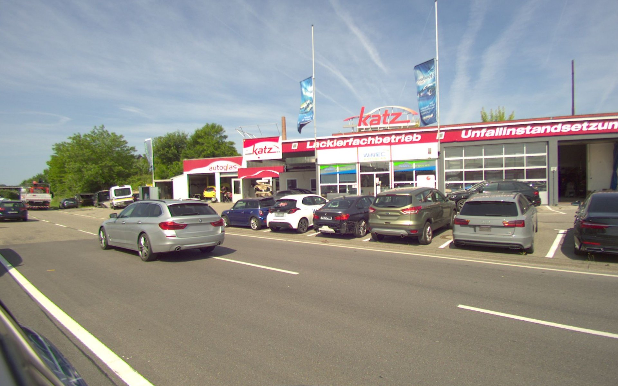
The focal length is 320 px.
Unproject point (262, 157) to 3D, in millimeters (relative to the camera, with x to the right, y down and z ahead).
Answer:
(-2943, -2375, 22654)

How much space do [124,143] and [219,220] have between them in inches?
2138

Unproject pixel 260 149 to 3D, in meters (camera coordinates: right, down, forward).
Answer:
(-3.09, -2.93, 22.71)

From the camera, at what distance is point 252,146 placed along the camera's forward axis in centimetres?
2289

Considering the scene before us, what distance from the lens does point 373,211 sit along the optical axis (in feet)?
33.0

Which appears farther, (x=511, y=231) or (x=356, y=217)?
(x=356, y=217)

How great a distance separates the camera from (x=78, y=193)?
54.3m

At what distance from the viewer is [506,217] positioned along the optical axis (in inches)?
303

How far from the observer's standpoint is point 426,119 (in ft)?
65.1

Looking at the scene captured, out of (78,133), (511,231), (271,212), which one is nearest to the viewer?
(511,231)

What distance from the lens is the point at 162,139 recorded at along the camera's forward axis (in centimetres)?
4812

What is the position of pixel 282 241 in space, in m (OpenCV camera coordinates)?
(-0.73, 1.66, 11.06)

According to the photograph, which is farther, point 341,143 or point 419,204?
point 341,143

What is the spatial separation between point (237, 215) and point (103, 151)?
53.2m

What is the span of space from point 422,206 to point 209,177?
35641 mm

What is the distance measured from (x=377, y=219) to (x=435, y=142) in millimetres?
11384

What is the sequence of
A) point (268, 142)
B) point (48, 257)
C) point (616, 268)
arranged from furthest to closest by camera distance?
1. point (268, 142)
2. point (48, 257)
3. point (616, 268)

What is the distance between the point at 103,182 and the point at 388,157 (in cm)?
4703

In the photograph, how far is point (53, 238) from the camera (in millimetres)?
12655

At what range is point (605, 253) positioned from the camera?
6932 mm

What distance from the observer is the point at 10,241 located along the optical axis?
38.6 feet

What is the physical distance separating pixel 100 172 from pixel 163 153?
437 inches

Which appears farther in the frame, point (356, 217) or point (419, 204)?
point (356, 217)
